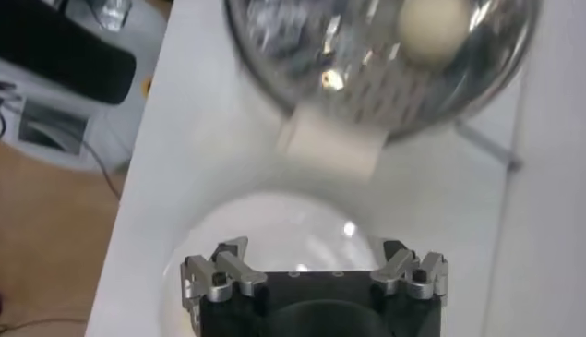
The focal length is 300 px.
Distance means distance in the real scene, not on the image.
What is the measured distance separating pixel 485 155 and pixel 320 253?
31.0 cm

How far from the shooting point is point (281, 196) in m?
0.438

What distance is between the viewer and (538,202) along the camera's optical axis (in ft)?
1.544

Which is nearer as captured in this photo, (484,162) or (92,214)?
(484,162)

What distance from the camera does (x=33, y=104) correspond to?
84.4 centimetres

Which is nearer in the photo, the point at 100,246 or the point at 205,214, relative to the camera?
the point at 205,214

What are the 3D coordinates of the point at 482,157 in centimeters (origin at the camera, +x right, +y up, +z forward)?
(30.5, 1.8, 48.1)

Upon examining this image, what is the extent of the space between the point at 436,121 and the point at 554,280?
363mm

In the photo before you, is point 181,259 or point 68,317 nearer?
point 181,259

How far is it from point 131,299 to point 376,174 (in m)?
0.391

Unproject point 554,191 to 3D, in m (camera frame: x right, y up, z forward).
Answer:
(0.415, -0.037, 0.472)

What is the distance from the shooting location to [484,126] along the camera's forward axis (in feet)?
1.598

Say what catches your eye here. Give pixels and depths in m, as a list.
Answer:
- plate (274, 228): 0.436 m
- steamer (366, 63): 0.327 m

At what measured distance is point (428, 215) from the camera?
0.464m

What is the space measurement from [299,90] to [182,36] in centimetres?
24.5

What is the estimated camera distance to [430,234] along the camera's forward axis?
462 mm

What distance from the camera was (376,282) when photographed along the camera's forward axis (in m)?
0.148

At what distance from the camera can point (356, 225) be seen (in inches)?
17.87
